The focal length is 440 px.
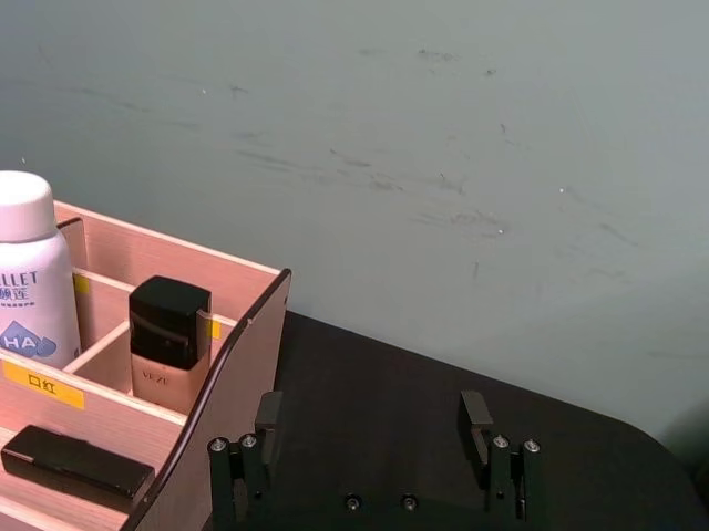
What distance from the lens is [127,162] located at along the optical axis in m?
0.484

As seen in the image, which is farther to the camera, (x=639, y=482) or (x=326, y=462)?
(x=639, y=482)

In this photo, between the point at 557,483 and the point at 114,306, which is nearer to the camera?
the point at 114,306

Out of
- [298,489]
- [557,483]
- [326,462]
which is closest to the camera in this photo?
[298,489]

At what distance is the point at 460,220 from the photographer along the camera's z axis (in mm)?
414

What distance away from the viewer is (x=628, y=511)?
353 millimetres

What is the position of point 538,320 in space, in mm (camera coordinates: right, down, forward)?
(188, 55, 436)

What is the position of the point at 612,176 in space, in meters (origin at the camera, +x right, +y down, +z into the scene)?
(0.219, -0.075, 0.364)

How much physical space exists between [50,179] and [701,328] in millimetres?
718

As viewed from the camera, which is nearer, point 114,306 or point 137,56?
point 114,306

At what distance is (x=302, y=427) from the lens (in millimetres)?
357

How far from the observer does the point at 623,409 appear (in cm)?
45.5

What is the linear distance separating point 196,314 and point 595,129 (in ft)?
1.102

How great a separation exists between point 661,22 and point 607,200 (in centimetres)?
13.4

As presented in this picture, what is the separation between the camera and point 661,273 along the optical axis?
0.388 metres

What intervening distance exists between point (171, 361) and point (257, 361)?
0.188 ft

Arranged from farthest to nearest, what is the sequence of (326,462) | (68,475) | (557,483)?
(557,483), (326,462), (68,475)

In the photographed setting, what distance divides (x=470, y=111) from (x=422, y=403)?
266 mm

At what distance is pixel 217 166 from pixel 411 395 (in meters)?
0.304

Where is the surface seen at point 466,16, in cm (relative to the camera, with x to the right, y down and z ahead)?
(9.1, -19.8, 34.2)

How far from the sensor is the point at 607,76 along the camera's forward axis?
0.335 metres

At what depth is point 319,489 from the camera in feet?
1.026

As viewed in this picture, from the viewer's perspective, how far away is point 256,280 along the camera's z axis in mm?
303
